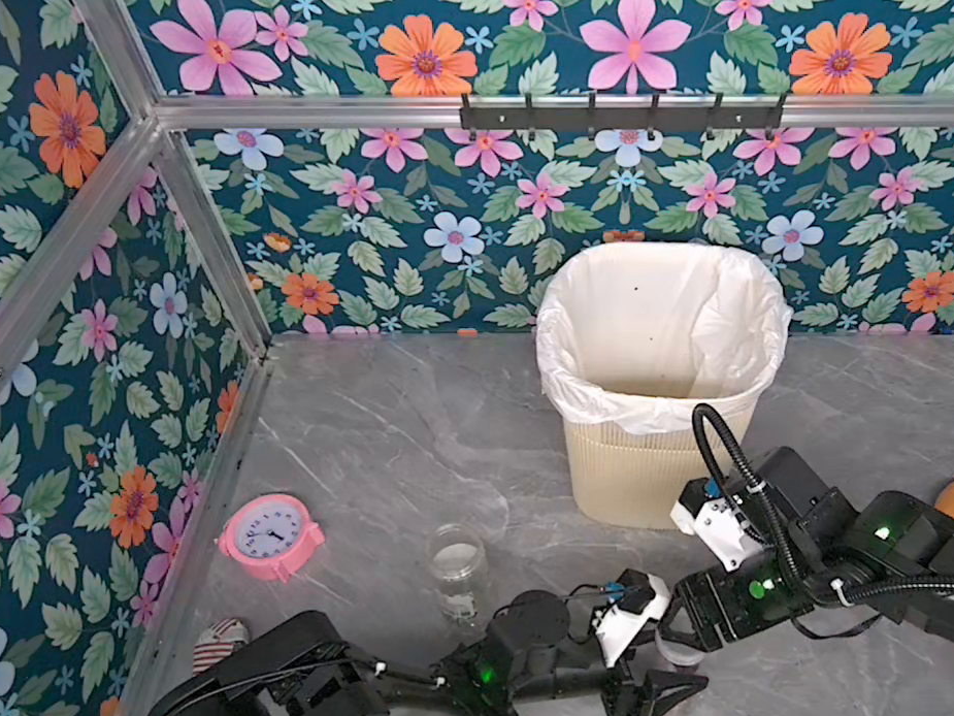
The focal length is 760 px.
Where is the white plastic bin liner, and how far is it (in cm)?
(656, 337), 98.4 cm
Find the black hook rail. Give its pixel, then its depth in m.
(472, 116), 0.930 m
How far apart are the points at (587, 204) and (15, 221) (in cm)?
66.5
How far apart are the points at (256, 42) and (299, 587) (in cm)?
66.4
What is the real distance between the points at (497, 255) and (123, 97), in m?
0.506
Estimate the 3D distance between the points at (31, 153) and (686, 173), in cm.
75.6
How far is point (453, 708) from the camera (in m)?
0.607
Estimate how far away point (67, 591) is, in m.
0.832
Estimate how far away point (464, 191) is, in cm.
105.5
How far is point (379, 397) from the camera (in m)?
1.152
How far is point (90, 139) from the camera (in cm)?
86.2
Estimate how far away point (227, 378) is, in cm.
120.6
